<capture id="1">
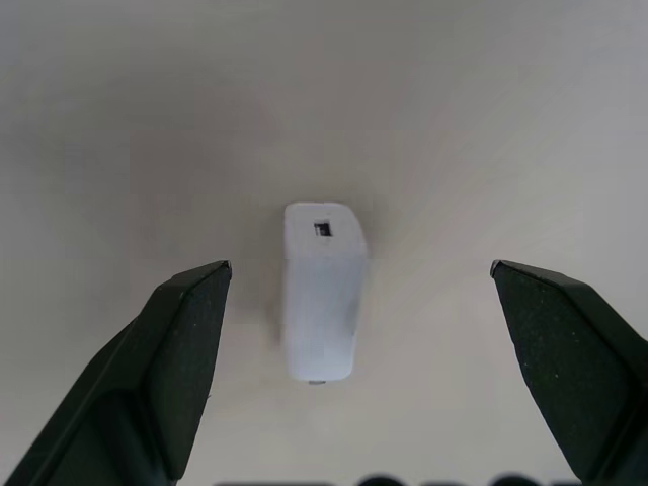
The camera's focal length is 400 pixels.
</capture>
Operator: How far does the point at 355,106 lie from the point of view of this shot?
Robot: 11.2 centimetres
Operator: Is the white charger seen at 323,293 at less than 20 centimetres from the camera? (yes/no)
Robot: yes
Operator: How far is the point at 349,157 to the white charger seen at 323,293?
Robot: 4.2 centimetres
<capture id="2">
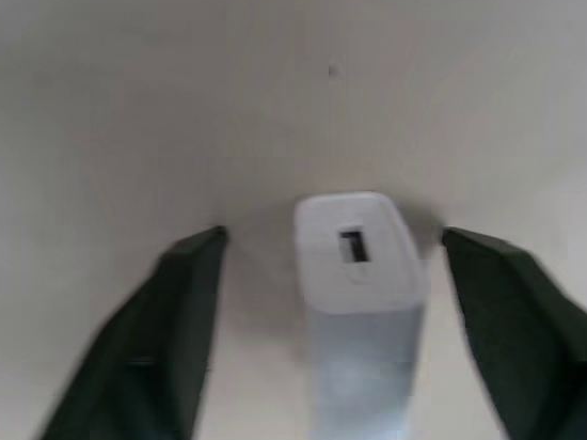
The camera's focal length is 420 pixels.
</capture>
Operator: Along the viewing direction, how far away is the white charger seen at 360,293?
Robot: 8.3 centimetres
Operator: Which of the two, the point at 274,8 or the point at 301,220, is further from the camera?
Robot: the point at 301,220
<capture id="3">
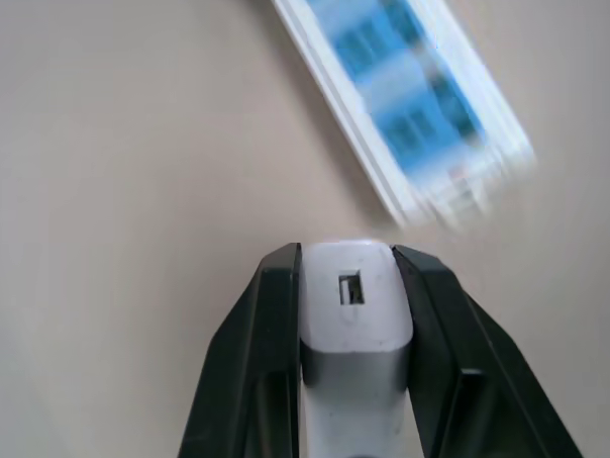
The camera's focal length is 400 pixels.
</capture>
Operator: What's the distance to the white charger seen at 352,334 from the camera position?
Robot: 7.4 centimetres
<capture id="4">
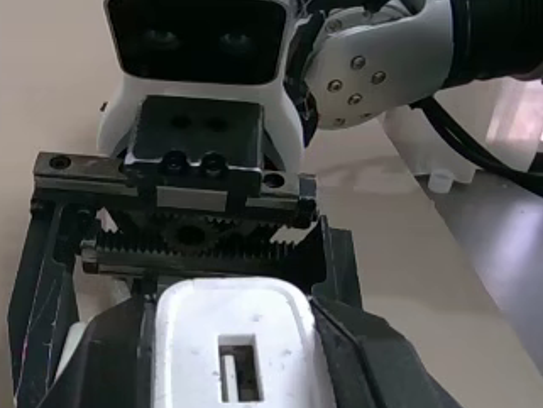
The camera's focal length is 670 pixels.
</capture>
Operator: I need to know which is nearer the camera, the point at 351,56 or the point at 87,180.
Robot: the point at 87,180
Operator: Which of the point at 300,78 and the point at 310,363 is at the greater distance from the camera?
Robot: the point at 300,78
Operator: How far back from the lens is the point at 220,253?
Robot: 18.0 centimetres
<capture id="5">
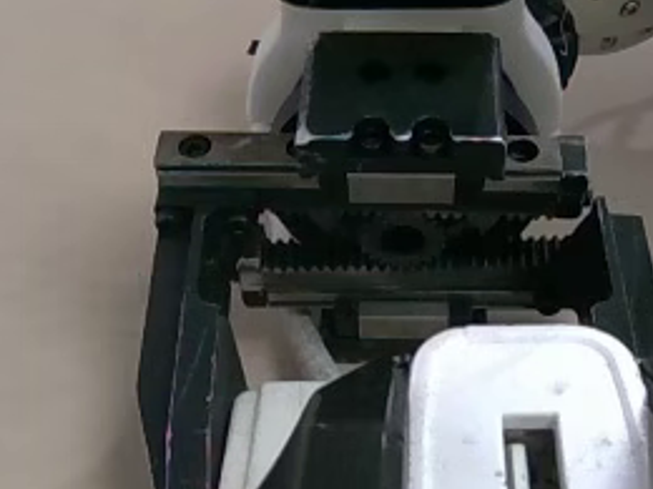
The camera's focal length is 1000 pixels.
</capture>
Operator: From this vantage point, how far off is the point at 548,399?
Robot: 8.9 centimetres
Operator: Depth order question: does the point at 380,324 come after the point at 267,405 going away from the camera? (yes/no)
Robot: yes
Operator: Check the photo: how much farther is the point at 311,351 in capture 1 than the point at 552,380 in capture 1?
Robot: 4.1 centimetres
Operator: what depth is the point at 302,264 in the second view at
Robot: 8.8 centimetres
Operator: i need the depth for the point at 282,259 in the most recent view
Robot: 18.0 centimetres
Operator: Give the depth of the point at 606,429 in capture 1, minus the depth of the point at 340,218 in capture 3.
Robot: -12.4 centimetres
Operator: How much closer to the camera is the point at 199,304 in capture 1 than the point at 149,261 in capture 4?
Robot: 9.6 centimetres
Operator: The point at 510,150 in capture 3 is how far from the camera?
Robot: 14.3 centimetres
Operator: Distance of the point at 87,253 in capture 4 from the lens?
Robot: 17.4 centimetres
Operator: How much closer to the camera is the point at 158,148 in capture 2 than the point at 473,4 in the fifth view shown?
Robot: 8.8 centimetres
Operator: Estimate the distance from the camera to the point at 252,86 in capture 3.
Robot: 20.3 centimetres
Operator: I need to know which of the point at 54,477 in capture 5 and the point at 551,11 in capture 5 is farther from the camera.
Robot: the point at 551,11 in capture 5
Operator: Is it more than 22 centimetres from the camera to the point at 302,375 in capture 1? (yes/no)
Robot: no
